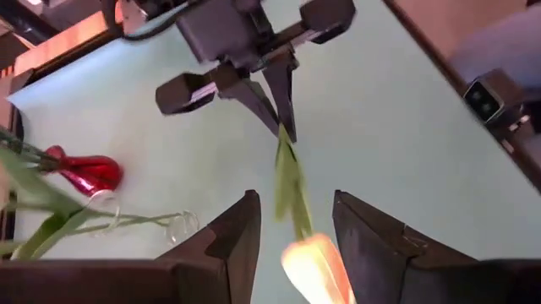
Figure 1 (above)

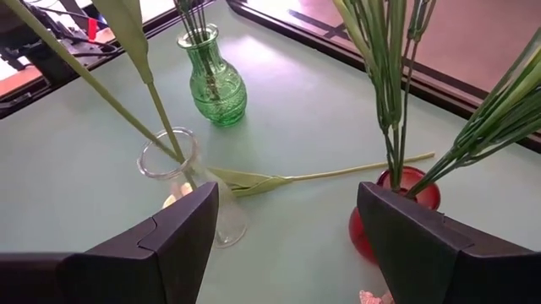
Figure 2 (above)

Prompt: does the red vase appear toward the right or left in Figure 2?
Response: right

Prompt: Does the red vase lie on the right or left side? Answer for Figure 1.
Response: left

